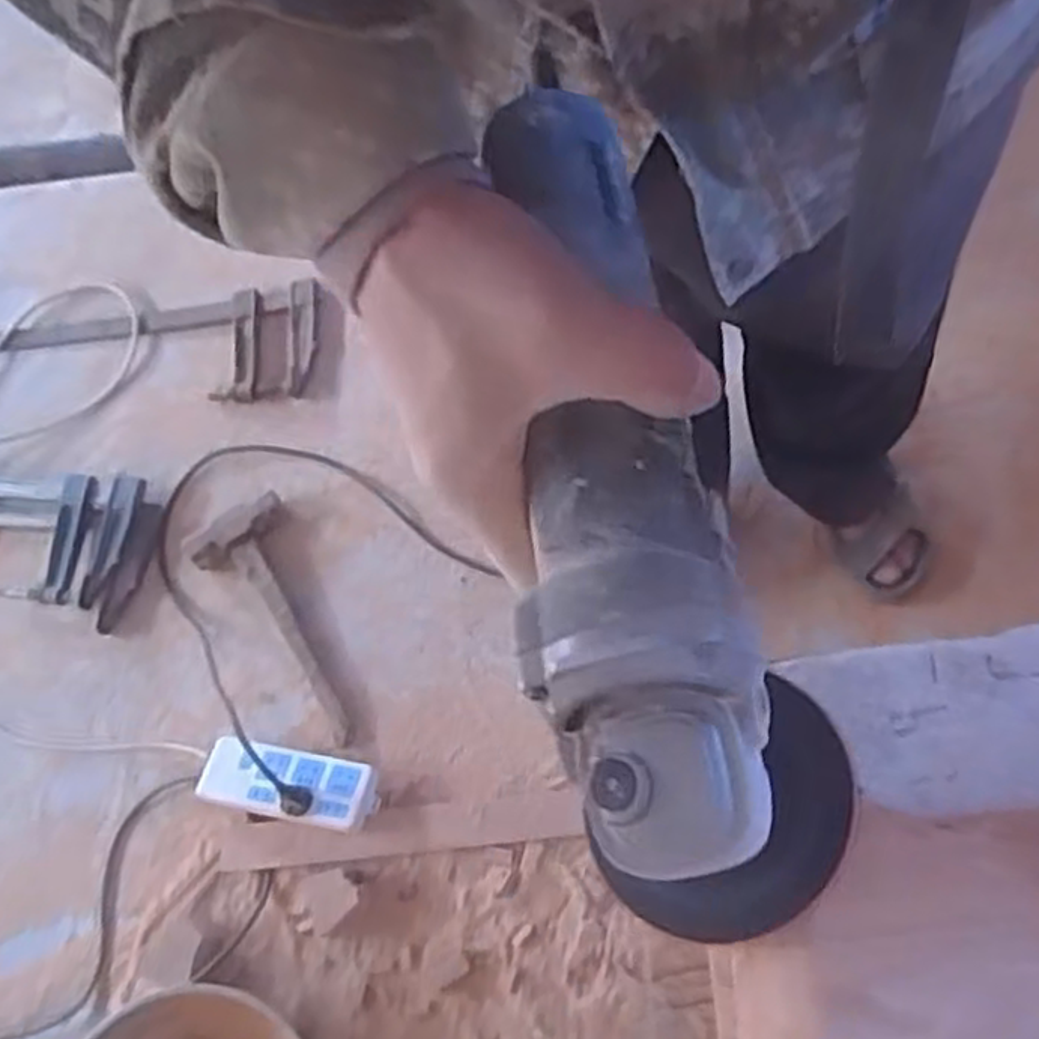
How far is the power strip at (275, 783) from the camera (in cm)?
116.4
